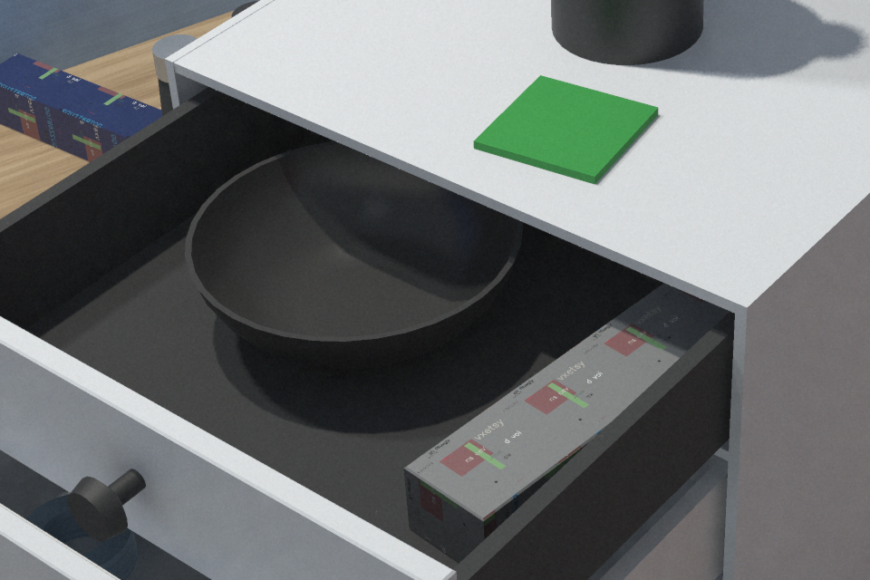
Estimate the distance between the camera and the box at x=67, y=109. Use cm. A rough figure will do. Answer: 153
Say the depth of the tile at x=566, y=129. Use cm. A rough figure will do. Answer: 92
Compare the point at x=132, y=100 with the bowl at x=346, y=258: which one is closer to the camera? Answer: bowl at x=346, y=258
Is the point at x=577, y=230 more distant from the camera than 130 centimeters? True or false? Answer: False
